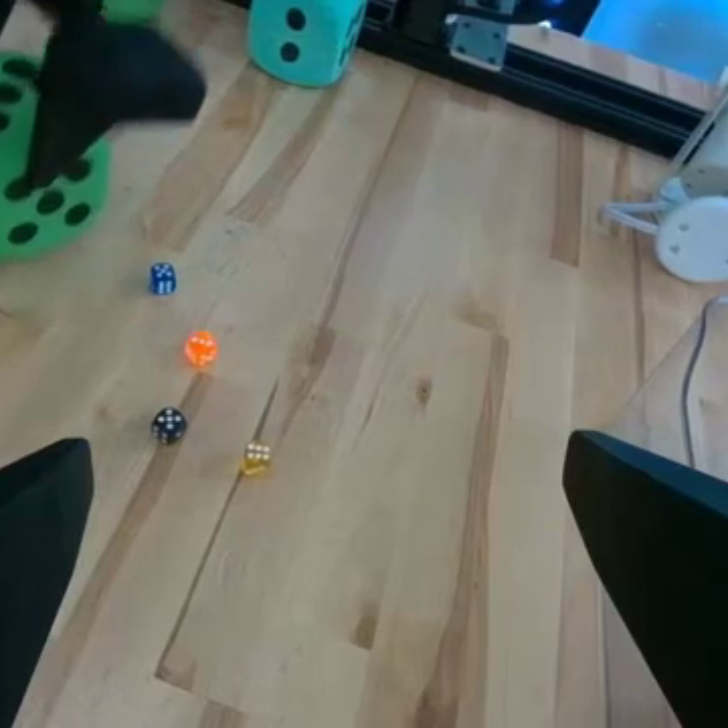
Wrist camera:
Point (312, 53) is 0.03 metres above the work surface.
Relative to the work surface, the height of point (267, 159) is 0.00 metres.
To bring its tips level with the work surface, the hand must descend 0.21 metres.
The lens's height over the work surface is 0.31 metres.
